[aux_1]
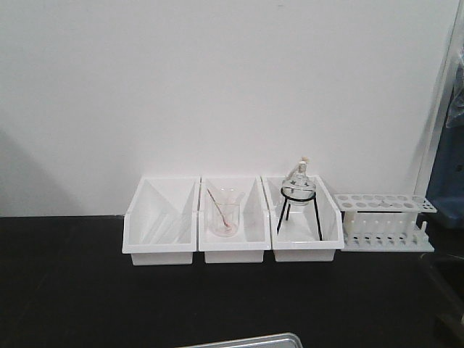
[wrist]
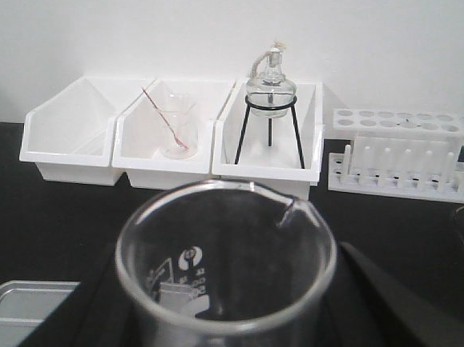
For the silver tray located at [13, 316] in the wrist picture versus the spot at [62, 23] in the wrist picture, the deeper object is the spot at [62, 23] in the wrist picture.
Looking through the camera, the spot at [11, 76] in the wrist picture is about 82.6 cm away.
